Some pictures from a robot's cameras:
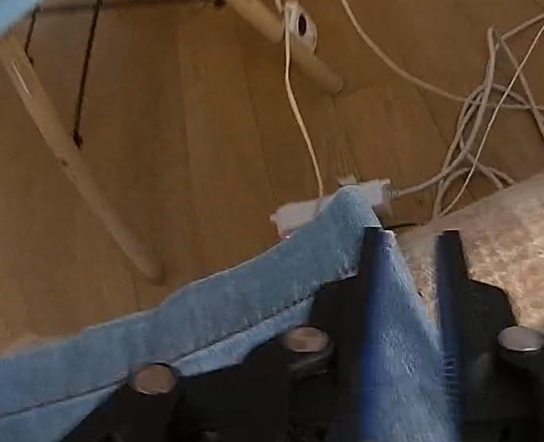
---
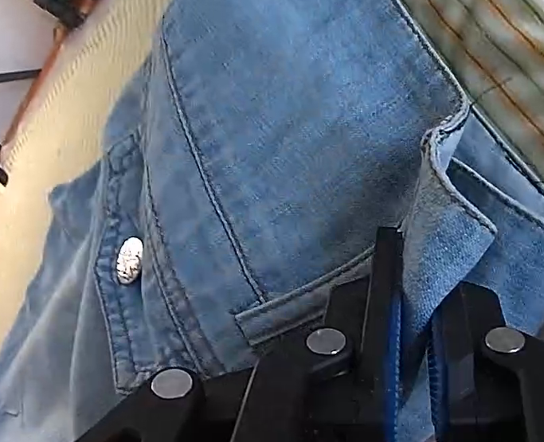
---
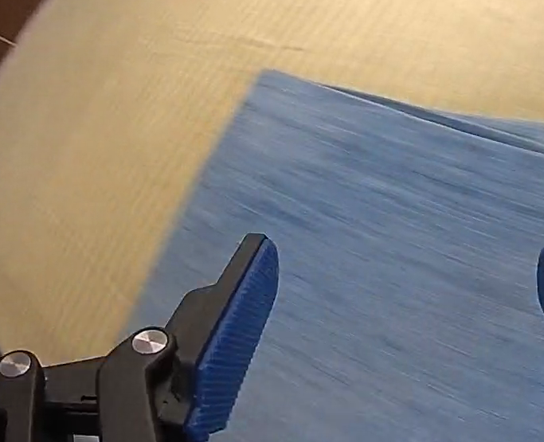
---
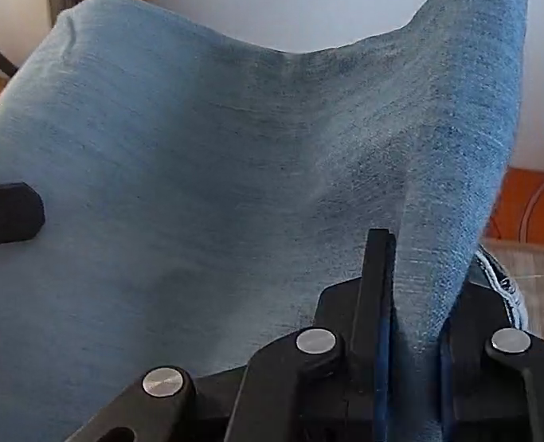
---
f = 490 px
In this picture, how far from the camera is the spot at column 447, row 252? 0.098 m
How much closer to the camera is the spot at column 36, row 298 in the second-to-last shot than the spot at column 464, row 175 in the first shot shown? 0.214 m
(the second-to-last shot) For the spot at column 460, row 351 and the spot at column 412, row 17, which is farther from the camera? The spot at column 412, row 17
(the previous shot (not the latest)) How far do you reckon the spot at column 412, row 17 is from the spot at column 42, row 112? 0.314 m
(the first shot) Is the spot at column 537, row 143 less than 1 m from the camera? Yep
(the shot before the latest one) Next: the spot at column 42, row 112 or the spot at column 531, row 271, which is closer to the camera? The spot at column 531, row 271
